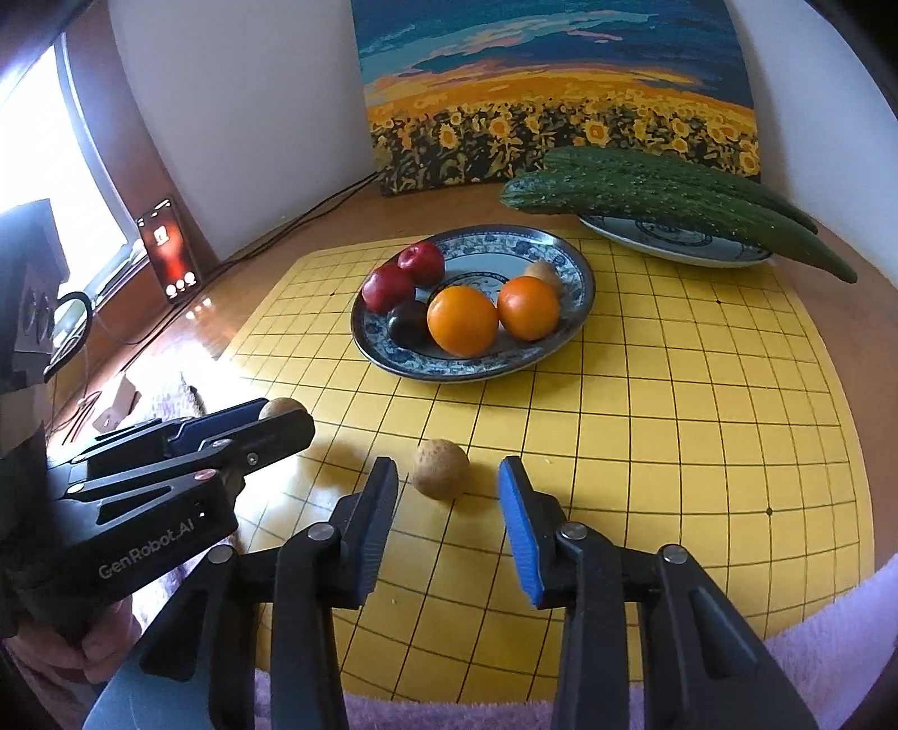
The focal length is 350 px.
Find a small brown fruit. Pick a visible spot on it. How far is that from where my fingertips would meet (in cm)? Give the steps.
Where the fingertips would meet: pixel (452, 471), depth ≈ 12.9 cm
Small brown fruit: pixel (441, 465), depth ≈ 12.4 cm
Ahead = object depth − fingertip depth = 12.4 − 12.9 = -0.5 cm
Right of the fingertips ≈ -0.4 cm
Down from the fingertips ≈ -0.4 cm
Total distance = √(ahead² + right² + down²) = √((-0.5)² + (-0.4)² + (-0.4)²) = 0.8 cm
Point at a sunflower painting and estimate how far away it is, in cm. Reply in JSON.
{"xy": [472, 87], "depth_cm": 29.3}
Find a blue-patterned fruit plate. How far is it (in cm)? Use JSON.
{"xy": [484, 257], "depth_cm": 23.6}
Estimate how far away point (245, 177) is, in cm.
39.0
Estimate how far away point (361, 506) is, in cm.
8.9
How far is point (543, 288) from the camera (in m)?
0.16
